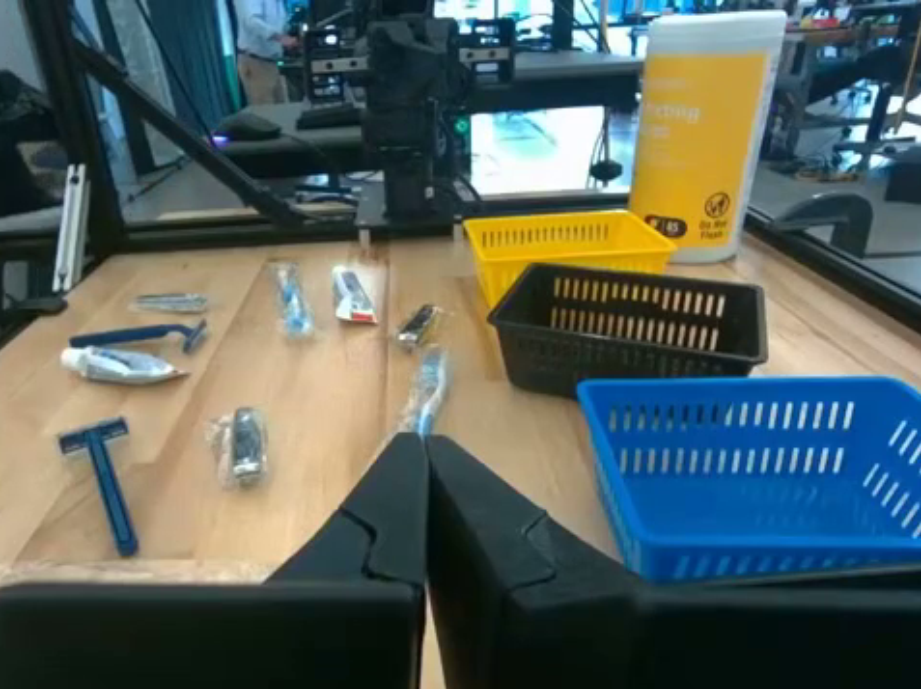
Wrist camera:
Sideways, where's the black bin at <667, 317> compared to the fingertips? Right: 20.6 centimetres
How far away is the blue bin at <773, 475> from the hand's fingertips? 28.9 centimetres
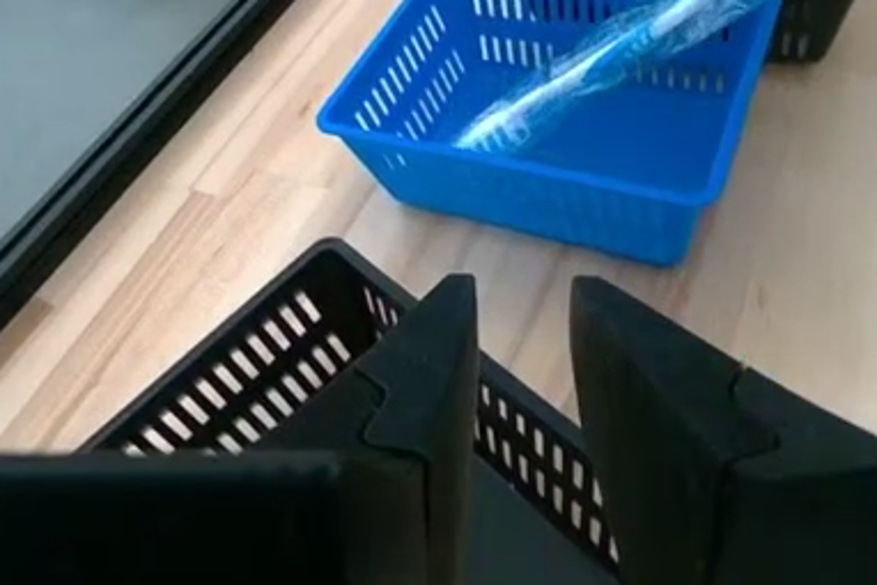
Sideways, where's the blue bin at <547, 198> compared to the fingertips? Right: 2.0 centimetres
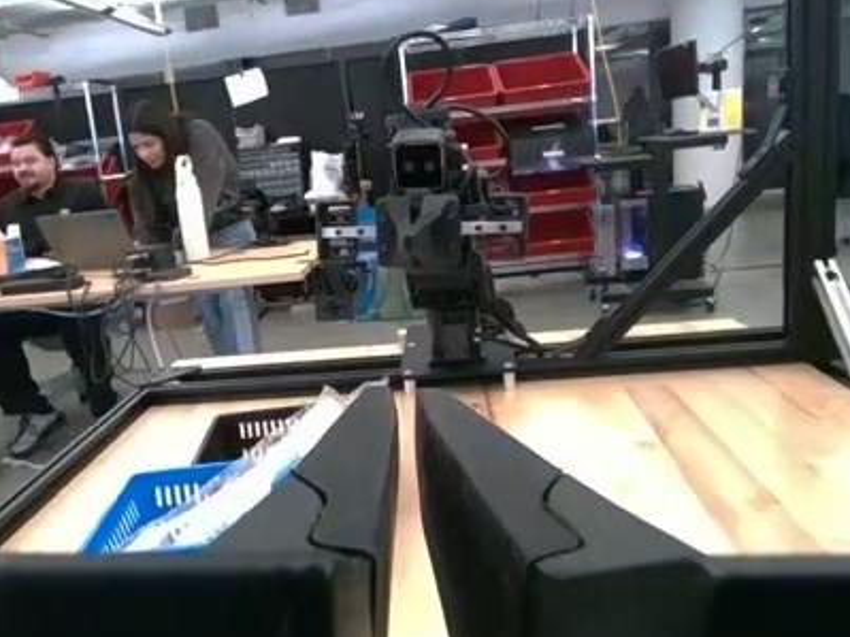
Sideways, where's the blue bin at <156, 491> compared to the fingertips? Left: 14.6 centimetres
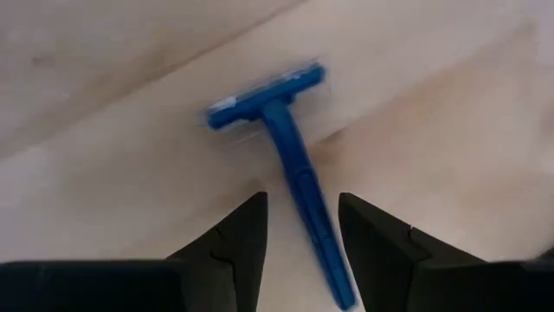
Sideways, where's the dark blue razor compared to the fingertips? Left: 1.6 centimetres
